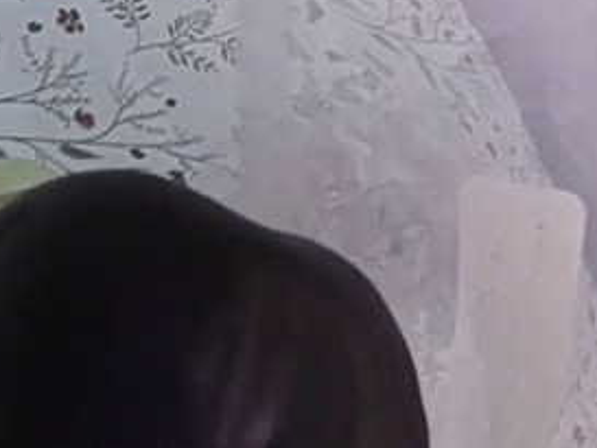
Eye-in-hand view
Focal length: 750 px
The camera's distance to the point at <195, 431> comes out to 2.7 inches.
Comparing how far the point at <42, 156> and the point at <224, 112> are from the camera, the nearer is the point at <42, 156>.
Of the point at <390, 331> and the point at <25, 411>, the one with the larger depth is the point at <390, 331>.
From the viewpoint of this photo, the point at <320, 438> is 3.0 inches away.
